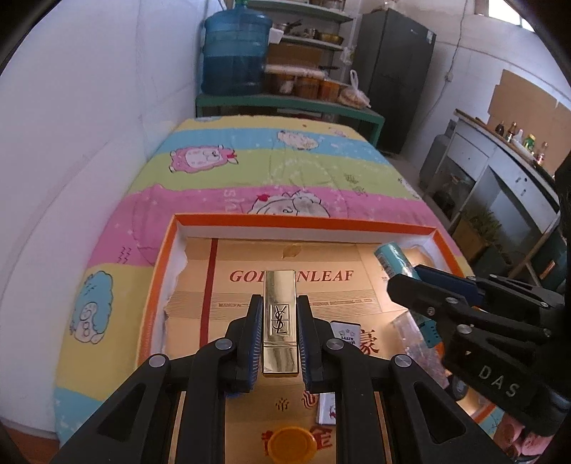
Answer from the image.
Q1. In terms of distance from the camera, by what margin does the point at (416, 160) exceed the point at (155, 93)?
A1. about 1486mm

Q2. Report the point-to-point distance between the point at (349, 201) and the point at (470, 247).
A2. about 1167mm

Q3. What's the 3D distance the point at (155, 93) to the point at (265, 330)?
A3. about 478mm

